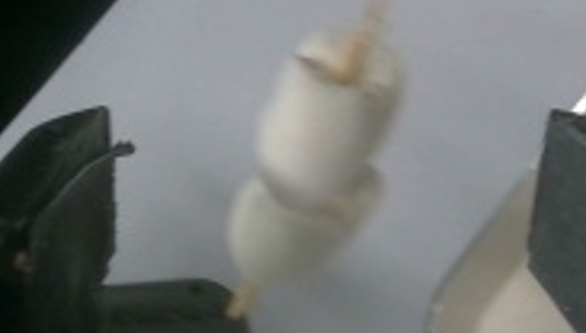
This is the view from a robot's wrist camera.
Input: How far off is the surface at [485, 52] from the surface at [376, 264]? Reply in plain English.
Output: It comes to 3.7 inches.
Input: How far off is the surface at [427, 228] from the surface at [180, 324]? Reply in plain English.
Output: It comes to 4.5 inches.
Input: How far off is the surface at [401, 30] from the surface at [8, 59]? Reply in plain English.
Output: It comes to 24.1 inches.
